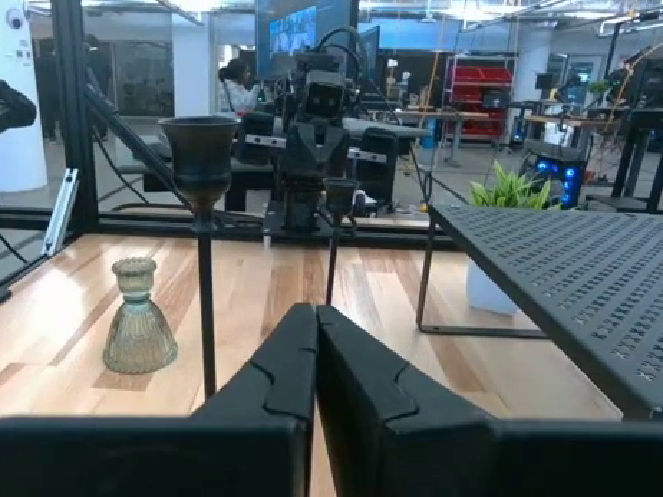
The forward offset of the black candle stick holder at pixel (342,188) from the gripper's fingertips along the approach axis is 29.3 cm.
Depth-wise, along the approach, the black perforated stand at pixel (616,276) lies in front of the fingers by 17.5 cm.
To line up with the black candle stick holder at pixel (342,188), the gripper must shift right.
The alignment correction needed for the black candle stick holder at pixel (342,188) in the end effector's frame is 5.0 cm right and 3.9 cm down.
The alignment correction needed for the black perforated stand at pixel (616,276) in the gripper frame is 21.0 cm right and 6.7 cm down.
